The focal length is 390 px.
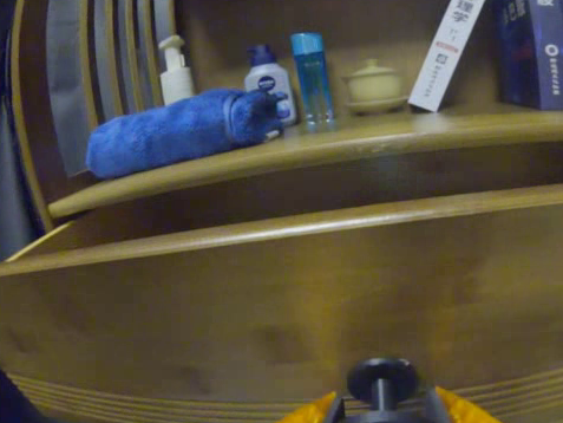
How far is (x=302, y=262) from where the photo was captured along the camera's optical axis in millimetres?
129

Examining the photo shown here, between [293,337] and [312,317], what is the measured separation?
0.013 meters

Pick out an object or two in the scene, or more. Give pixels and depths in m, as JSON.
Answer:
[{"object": "white pump bottle", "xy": [174, 73], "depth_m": 0.491}, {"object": "dark round knob", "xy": [381, 383], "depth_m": 0.126}, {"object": "small pale lidded cup", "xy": [373, 85], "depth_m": 0.441}, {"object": "drawer", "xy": [379, 295], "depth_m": 0.126}, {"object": "blue cap", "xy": [260, 56], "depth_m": 0.494}, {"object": "countertop", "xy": [449, 129], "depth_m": 0.233}]

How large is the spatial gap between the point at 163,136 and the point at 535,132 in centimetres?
28.3

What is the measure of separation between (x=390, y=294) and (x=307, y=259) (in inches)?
1.25

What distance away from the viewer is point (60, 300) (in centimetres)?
16.5

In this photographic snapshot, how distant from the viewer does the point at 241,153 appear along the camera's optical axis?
287mm

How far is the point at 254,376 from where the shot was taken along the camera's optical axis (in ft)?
0.486

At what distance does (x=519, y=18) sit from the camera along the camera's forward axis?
0.301 meters

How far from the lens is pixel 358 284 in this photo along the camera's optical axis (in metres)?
0.127

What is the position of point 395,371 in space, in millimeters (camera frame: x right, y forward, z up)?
(40, 128, -68)

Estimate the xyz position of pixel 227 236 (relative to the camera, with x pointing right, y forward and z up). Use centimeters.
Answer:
(-1.9, 13.4, -1.0)

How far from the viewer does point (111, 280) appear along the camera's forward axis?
152 mm

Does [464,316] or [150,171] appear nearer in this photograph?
[464,316]

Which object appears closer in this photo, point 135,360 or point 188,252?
point 188,252

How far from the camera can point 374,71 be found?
437mm

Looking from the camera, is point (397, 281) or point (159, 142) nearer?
point (397, 281)

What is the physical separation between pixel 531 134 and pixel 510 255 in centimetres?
14.4
